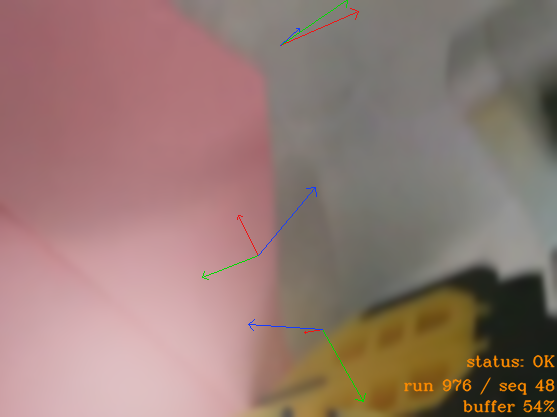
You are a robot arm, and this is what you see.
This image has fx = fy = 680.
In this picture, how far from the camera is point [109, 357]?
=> The depth is 14.6 cm.
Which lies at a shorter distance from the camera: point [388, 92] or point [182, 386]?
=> It's point [182, 386].
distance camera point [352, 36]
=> About 18.4 cm from the camera.
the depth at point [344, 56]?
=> About 18.3 cm from the camera.
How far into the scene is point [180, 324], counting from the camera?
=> Looks like 15.8 cm.
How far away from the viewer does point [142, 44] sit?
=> I'd say 14.0 cm.
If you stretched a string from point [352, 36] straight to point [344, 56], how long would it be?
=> Approximately 0.6 cm.
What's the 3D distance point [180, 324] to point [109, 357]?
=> approx 1.9 cm
